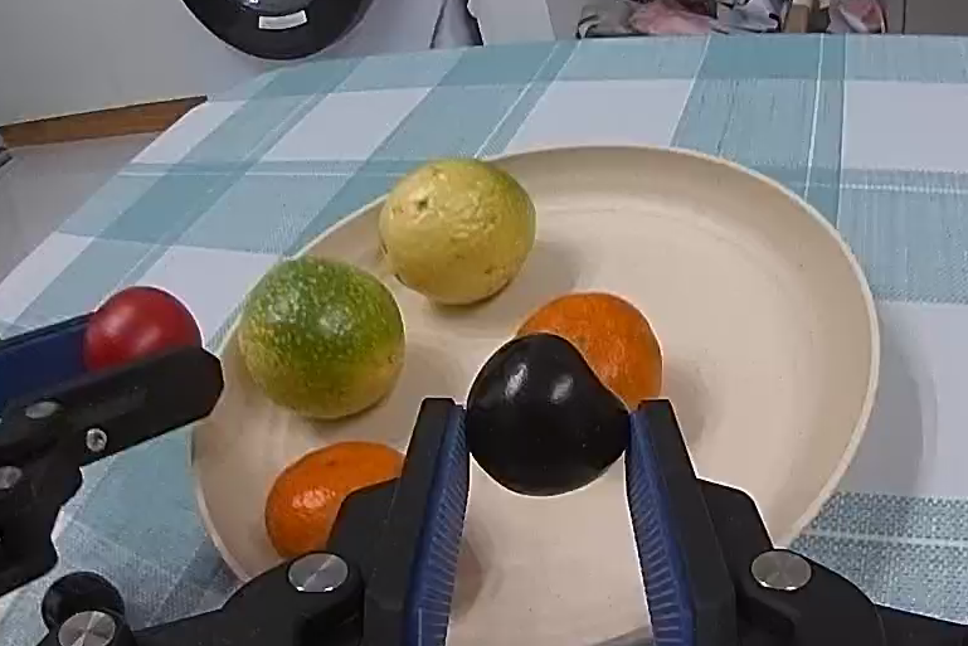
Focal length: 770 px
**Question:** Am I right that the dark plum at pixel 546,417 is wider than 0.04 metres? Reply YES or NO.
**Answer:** NO

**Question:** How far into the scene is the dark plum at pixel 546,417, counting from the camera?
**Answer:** 11.5 centimetres

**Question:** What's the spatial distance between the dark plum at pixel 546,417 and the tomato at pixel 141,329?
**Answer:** 11.1 centimetres

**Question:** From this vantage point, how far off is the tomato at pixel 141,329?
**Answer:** 16.8 centimetres

